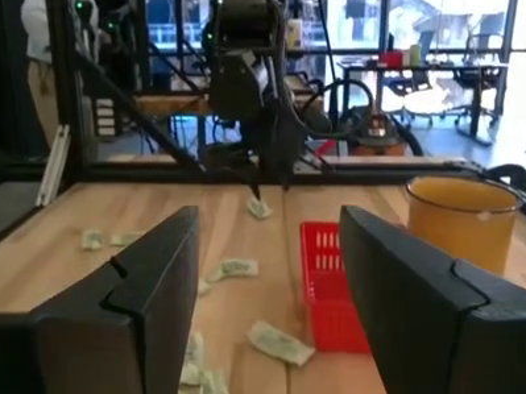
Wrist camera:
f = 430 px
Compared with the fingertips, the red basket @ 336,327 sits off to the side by 7cm right.
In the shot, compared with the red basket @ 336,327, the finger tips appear higher.
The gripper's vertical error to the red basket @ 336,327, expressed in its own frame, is 19cm down.
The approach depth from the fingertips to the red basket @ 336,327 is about 18cm.
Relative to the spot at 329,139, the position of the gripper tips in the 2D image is lower.
